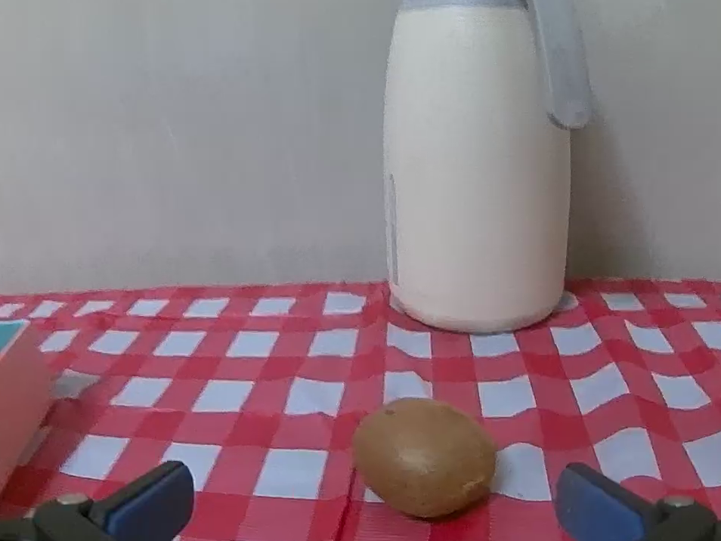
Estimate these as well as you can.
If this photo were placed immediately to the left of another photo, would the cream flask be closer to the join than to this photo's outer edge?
yes
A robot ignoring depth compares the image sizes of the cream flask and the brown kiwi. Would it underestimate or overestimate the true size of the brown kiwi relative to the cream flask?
overestimate
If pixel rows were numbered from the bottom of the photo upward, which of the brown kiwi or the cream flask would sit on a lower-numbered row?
the brown kiwi
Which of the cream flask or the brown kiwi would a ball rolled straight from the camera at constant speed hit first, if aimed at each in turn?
the brown kiwi
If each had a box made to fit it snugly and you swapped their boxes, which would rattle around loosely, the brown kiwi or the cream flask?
the brown kiwi
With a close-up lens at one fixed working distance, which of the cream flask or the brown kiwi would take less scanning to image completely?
the brown kiwi
